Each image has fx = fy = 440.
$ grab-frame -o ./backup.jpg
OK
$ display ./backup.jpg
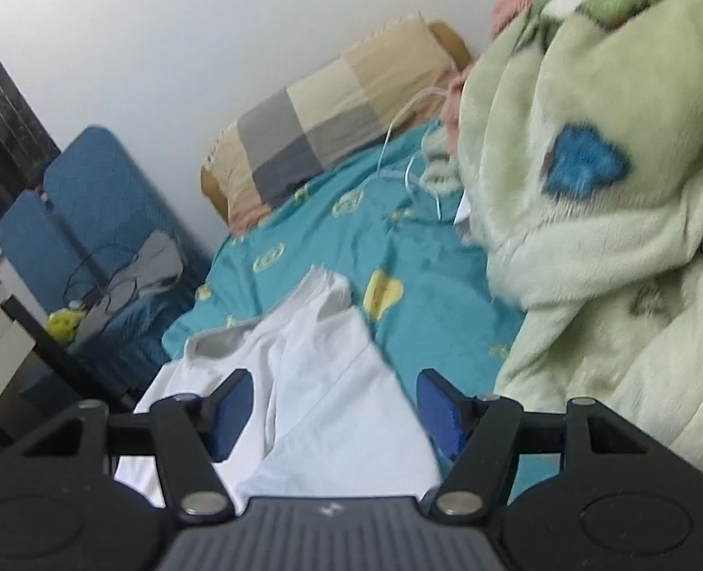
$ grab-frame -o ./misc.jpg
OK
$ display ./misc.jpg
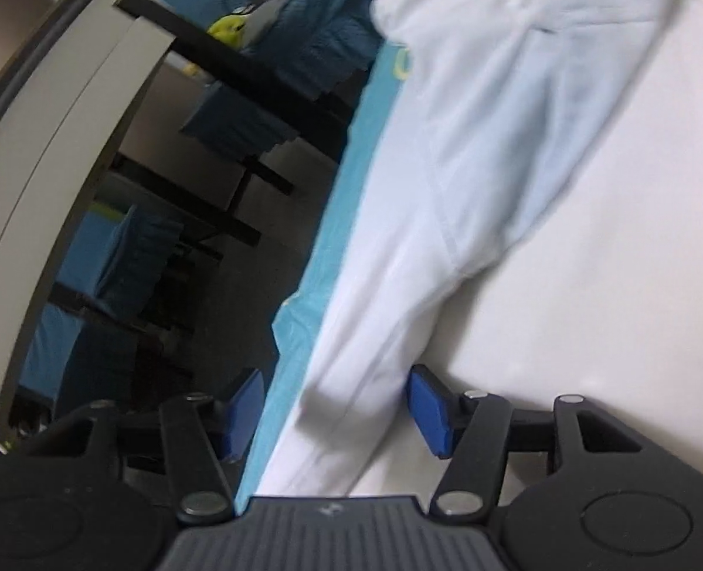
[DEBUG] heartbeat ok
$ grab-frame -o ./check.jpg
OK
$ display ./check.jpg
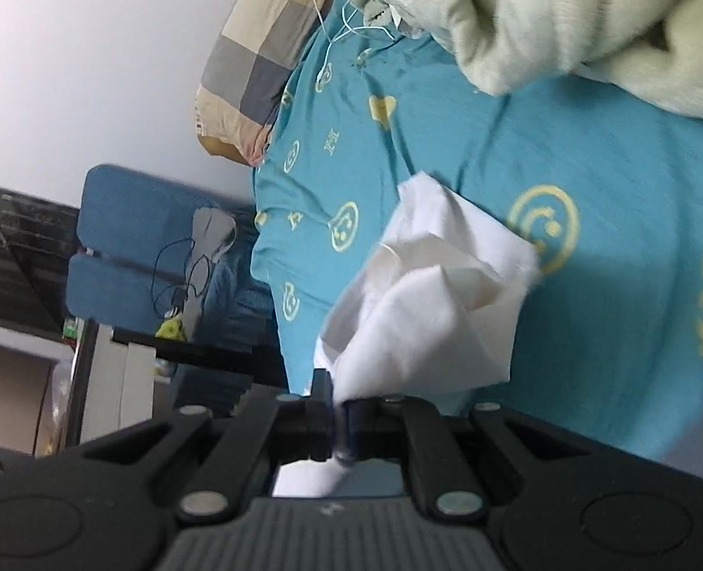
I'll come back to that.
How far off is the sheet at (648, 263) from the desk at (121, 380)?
102.3 centimetres

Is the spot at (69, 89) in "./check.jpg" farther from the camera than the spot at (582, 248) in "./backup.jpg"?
Yes

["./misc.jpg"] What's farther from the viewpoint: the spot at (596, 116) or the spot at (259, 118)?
The spot at (259, 118)

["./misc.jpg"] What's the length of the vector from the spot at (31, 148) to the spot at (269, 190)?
118.9 centimetres

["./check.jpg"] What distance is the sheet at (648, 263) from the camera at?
23.9 centimetres

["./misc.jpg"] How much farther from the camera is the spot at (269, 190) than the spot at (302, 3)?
85.2 centimetres

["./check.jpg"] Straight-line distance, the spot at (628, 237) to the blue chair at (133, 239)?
164.2 centimetres

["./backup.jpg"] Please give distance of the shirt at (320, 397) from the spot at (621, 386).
31.0 centimetres

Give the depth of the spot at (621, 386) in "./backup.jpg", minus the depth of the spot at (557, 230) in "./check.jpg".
-14.6 centimetres

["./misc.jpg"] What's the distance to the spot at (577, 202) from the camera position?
13.6 centimetres

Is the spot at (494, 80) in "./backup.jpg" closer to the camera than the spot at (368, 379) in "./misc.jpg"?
No

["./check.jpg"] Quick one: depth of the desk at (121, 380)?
90.8 centimetres

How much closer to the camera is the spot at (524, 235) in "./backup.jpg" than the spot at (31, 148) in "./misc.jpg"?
19.2 centimetres

